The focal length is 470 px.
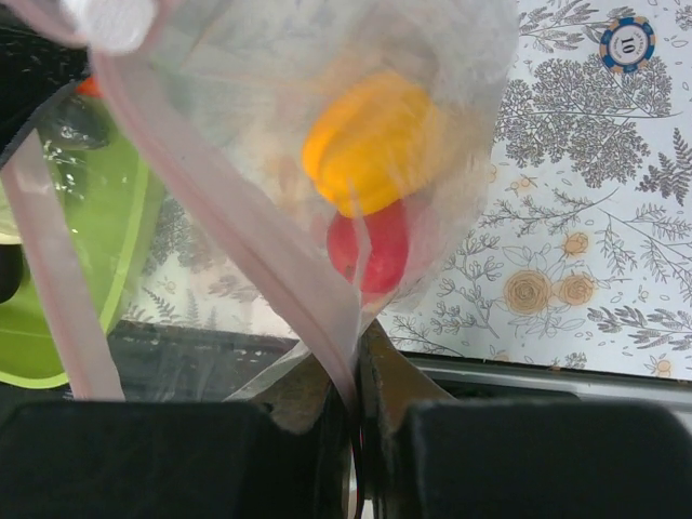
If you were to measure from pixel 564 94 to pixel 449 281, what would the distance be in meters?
0.18

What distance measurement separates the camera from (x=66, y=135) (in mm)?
374

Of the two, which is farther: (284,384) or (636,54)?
(636,54)

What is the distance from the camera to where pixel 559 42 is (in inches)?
14.10

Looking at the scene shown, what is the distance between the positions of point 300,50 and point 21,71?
0.875 ft

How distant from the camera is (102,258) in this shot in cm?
42.4

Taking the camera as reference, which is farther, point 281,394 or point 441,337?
point 441,337

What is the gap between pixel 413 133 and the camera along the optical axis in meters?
0.36

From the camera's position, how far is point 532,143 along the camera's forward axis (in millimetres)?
374

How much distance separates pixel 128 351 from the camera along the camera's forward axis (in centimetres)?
44.6

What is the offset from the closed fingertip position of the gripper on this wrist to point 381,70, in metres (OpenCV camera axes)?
(0.024, -0.168, 0.219)

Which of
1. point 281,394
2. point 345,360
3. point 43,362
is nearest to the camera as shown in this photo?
point 281,394

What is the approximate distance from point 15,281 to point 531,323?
0.46m

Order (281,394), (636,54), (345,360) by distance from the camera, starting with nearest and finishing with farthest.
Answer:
(281,394)
(345,360)
(636,54)

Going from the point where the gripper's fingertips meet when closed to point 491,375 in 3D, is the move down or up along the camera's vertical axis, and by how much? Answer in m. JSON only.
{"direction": "down", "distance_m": 0.083}

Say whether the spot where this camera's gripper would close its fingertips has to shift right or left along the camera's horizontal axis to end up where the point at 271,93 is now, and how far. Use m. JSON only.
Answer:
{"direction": "left", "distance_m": 0.064}

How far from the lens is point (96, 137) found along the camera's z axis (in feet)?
1.27

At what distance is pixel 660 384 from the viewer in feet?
1.31

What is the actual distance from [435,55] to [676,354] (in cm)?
32.3

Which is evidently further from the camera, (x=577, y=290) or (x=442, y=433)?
(x=577, y=290)

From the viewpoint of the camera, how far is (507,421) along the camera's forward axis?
1.30 inches

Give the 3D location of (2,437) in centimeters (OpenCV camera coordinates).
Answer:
(-2.4, 1.3, 3.3)

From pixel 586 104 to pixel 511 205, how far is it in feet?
0.32

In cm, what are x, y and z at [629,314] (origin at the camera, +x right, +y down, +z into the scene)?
(24.2, 4.7, 38.9)

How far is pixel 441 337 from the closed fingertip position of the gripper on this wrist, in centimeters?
27.9

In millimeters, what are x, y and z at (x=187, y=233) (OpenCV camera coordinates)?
(-140, -23, 419)

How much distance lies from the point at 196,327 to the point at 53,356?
116mm
